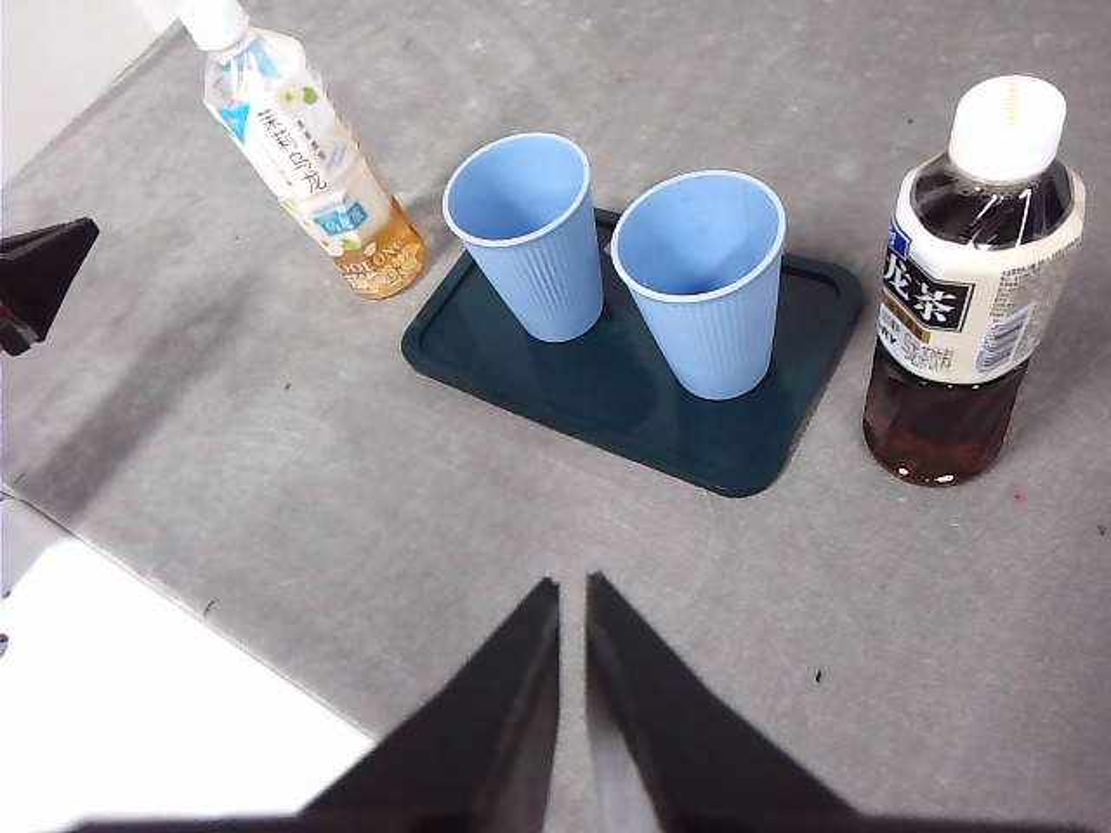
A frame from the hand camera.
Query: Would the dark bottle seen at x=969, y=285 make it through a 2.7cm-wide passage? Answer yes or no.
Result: No.
